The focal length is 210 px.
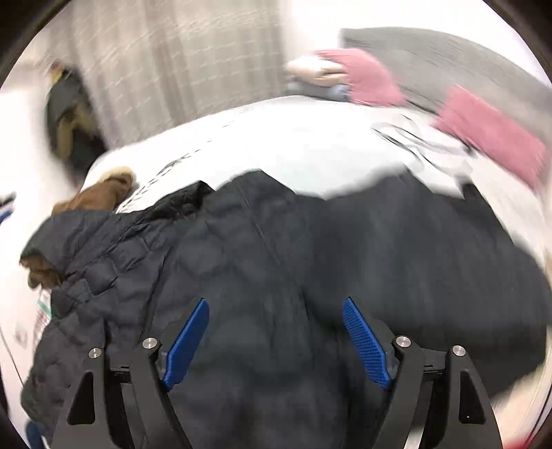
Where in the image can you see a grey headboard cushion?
(431,58)

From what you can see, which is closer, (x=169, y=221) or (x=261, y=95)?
(x=169, y=221)

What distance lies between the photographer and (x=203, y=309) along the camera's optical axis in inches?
3.82

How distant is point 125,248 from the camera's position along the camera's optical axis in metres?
0.273

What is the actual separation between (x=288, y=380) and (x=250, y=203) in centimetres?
25.9

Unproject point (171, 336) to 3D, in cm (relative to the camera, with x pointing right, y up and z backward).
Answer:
(-4.2, -3.8, -7.0)

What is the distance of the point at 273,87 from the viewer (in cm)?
194.0

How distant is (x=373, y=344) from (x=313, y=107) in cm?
113.3

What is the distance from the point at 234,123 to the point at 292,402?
0.965m

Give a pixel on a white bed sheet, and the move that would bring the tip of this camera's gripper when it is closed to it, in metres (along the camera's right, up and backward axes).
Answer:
[293, 152], offset (0.044, 0.273, -0.412)

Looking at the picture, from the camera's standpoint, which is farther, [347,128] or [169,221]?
[347,128]

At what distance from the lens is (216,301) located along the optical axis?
8.65 inches

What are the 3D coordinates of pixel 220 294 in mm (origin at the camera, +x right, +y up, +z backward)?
(-63, -61, -224)

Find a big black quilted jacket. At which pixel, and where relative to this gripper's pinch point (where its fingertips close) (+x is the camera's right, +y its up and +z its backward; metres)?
[262,249], offset (-0.020, 0.025, -0.130)

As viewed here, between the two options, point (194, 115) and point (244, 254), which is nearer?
point (244, 254)

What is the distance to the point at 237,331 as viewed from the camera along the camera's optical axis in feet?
0.637

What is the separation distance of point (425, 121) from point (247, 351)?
1223 mm

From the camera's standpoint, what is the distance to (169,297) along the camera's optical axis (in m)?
0.236

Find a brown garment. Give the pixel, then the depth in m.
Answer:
(100, 194), 0.413 m

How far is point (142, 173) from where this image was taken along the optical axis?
0.593 metres

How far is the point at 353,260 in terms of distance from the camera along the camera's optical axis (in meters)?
0.184
